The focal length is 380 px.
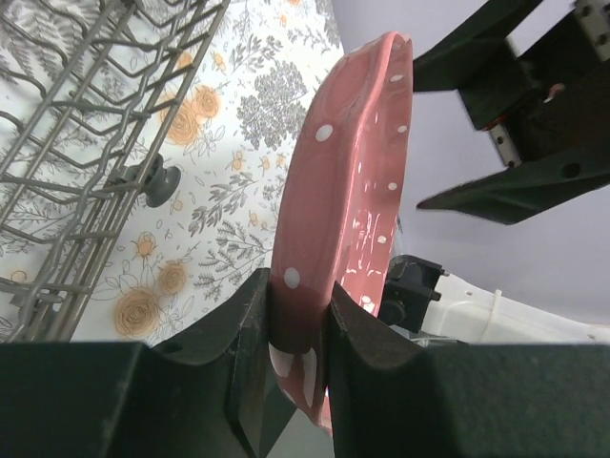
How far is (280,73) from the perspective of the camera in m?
0.462

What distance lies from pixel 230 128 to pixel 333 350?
0.331 metres

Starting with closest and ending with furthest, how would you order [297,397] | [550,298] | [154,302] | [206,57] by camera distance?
[297,397]
[154,302]
[206,57]
[550,298]

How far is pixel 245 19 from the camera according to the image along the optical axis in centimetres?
41.2

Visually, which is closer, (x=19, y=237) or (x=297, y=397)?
(x=297, y=397)

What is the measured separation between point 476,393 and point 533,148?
0.891 ft

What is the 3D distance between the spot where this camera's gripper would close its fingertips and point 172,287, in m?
0.208

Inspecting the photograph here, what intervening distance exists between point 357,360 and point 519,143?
25.5cm

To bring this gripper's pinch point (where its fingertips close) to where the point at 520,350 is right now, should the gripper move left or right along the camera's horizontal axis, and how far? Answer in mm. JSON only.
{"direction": "right", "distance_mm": 21}

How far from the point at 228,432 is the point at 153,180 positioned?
0.570 ft

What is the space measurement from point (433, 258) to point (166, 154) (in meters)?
0.595

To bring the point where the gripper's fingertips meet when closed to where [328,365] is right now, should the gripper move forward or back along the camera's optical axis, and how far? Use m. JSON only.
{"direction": "back", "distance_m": 0.026}

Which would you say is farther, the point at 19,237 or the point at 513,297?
the point at 513,297

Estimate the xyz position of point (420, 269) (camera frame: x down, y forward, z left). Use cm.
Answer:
(4.5, 45.0, -14.9)

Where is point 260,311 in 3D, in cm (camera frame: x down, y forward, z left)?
(2.3, 10.9, 1.1)

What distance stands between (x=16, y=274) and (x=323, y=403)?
0.211 metres

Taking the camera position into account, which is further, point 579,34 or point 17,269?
point 17,269

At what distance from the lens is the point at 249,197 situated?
16.07 inches

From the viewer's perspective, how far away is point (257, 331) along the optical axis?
10.3 cm

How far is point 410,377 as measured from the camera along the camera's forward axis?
0.041 meters

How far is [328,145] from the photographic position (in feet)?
0.388

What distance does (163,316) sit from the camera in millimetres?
316

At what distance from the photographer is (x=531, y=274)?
2.217ft

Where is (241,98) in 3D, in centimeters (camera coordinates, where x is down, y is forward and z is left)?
(-14.4, 40.4, 6.0)

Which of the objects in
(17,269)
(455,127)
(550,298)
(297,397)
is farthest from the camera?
(550,298)

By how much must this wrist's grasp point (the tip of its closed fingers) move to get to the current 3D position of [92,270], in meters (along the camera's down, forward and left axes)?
(0.000, 0.026, 0.095)

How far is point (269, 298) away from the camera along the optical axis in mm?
128
